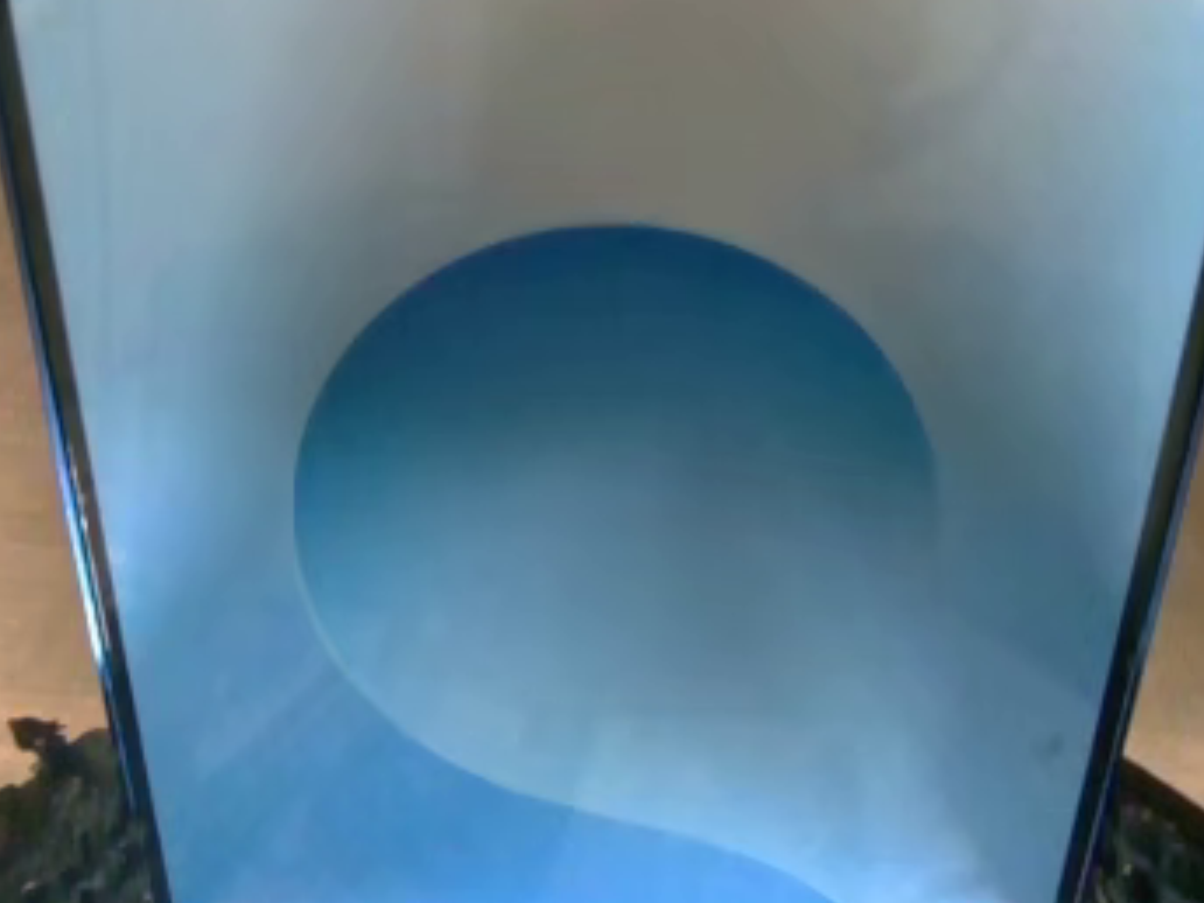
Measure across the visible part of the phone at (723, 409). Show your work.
Actual size ≈ 7.4 cm
Opposite edges: (54, 409), (1198, 409)
Apparent size = 1198 − 54 = 1144 px
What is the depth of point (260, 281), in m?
0.069
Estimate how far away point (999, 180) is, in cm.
6.7
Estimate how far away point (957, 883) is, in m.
0.087
